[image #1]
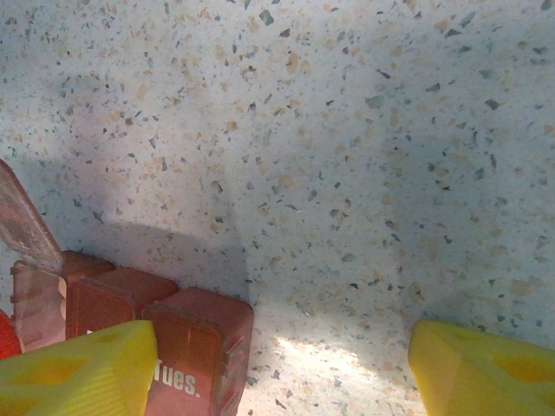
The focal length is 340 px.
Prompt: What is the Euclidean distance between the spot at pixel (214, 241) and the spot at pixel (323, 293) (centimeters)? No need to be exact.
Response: Roughly 4 centimetres.

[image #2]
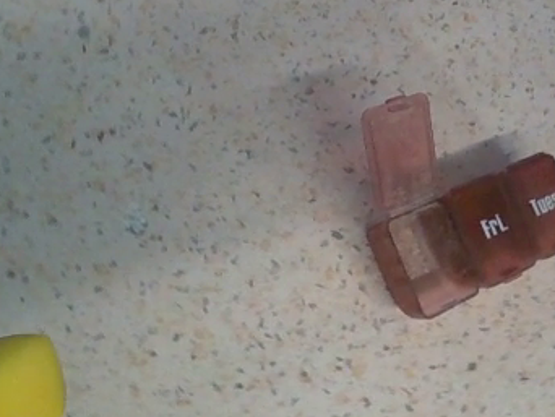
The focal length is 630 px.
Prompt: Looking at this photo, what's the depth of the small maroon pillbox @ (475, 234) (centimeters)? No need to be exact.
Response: Depth: 23 centimetres.

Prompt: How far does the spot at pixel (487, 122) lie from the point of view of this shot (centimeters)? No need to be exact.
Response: Roughly 27 centimetres.

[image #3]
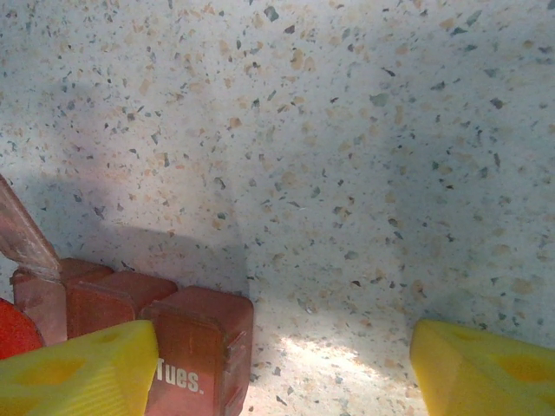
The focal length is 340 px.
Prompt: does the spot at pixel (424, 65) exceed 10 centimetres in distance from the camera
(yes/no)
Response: No.

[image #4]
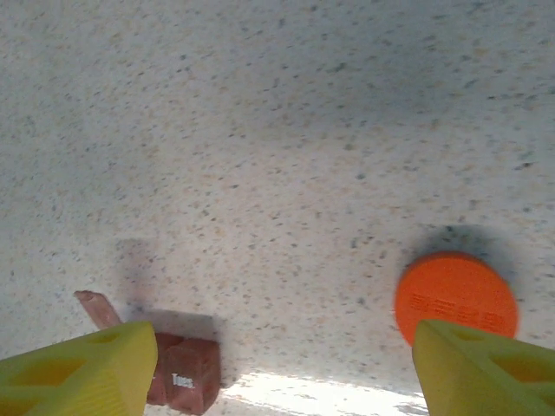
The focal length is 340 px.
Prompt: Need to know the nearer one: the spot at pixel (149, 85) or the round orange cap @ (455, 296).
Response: The round orange cap @ (455, 296), I think.

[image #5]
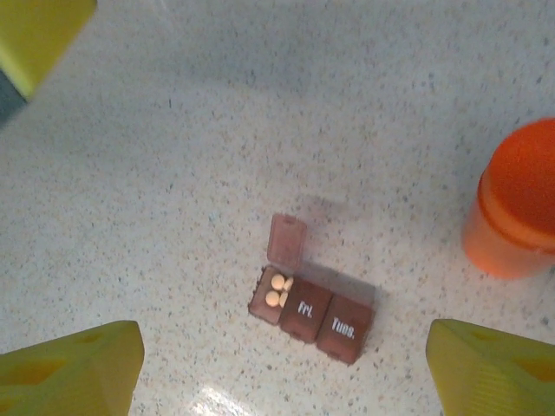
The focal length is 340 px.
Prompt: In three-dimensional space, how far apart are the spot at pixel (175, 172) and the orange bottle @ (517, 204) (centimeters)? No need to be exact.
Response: The distance is about 30 centimetres.

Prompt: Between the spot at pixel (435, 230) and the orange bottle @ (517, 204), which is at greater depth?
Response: The spot at pixel (435, 230) is deeper.

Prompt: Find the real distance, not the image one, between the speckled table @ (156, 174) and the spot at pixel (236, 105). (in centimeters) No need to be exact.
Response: Estimated: 11 centimetres.

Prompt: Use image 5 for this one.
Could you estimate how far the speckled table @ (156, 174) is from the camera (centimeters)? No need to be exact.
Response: That's 36 centimetres.

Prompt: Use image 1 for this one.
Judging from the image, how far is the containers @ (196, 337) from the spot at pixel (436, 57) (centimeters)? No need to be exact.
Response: 9 centimetres or so.

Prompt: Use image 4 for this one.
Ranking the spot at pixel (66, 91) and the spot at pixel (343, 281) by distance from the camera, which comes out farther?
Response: The spot at pixel (66, 91) is further away.

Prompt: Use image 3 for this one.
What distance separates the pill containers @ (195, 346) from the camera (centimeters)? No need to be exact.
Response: 9 centimetres from the camera.

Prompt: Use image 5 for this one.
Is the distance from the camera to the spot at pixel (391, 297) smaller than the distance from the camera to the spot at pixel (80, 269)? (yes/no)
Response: Yes.

